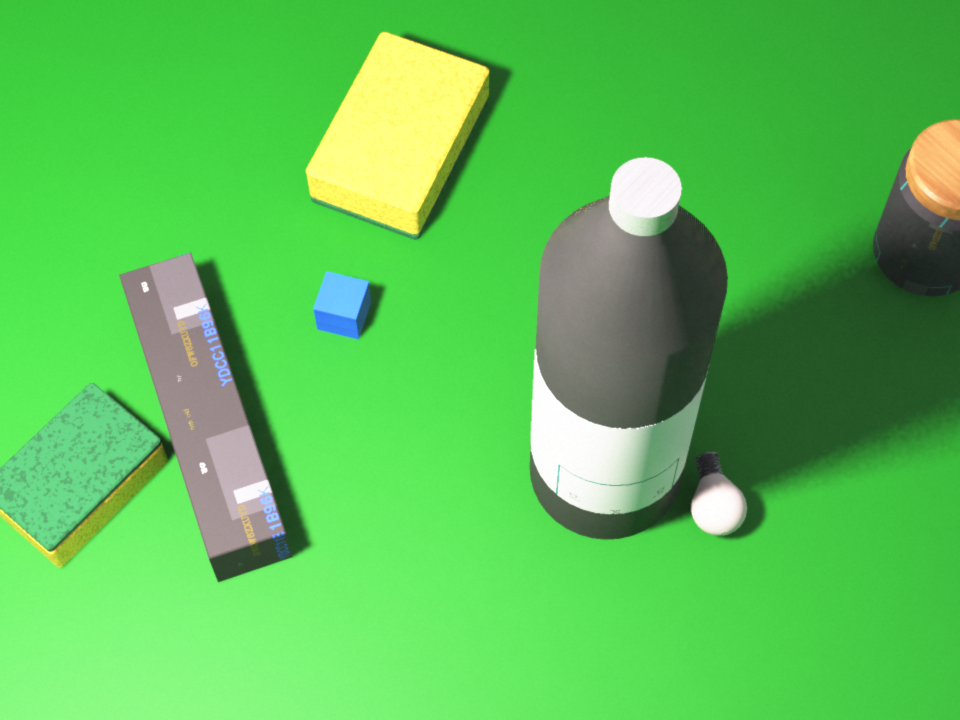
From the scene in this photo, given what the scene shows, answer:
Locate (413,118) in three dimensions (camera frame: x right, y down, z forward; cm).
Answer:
(-4.1, -14.8, 113.9)

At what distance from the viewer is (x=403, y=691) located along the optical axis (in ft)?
3.335

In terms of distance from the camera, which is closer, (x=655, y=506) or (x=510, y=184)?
(x=655, y=506)

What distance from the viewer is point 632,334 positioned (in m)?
0.838

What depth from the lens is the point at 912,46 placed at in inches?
47.40

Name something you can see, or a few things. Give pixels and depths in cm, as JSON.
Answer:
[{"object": "cube", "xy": [342, 305], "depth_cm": 109.2}, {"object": "box", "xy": [205, 418], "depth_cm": 104.5}]

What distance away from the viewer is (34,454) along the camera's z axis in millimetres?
1045

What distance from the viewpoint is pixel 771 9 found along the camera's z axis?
47.93 inches

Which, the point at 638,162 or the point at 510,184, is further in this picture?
the point at 510,184

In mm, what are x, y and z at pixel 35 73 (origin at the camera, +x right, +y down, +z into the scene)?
(-287, -185, 1198)

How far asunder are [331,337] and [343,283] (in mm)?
36

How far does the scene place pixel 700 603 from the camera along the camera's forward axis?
103.8 centimetres

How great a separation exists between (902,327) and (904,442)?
7.6 centimetres

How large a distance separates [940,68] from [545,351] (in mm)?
440

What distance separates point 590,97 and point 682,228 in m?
0.383

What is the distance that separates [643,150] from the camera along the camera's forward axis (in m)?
1.170

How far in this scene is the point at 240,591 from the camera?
41.03 inches

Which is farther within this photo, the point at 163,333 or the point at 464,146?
the point at 464,146
